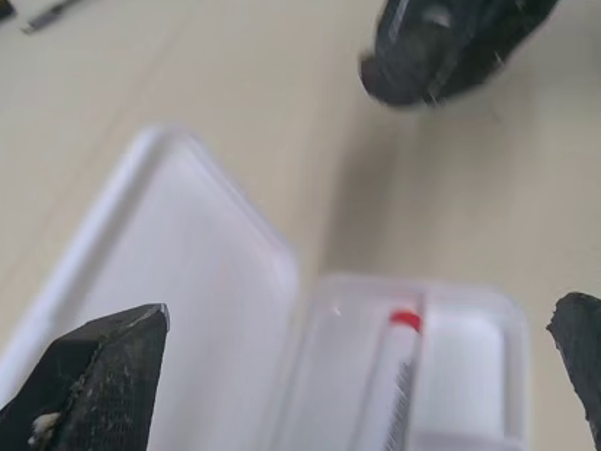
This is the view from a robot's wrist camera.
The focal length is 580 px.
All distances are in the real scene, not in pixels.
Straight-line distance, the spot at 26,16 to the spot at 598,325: 502 mm.
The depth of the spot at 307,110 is 335 mm.
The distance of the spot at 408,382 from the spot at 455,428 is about 25 mm.
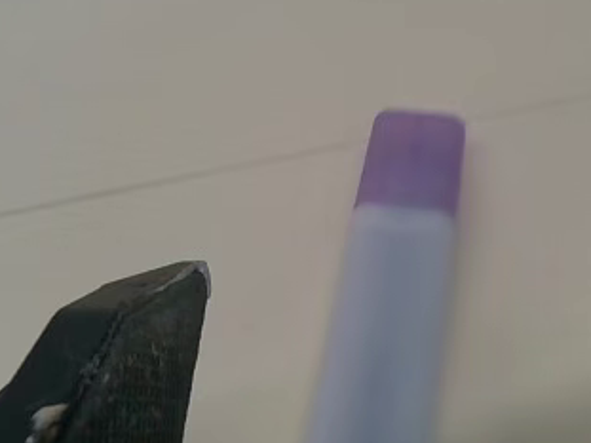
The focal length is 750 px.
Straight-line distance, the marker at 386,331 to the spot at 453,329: 18 mm.
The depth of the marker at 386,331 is 184 mm.
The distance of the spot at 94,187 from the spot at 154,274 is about 153 mm.
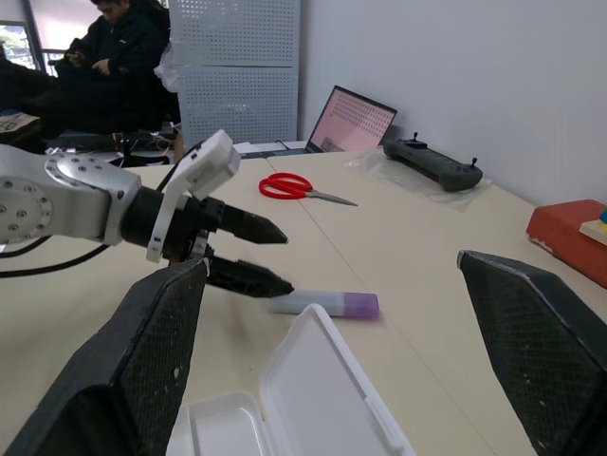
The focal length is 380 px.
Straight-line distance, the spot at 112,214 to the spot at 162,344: 234 mm.
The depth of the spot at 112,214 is 274 mm.
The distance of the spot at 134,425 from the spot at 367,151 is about 828 mm.
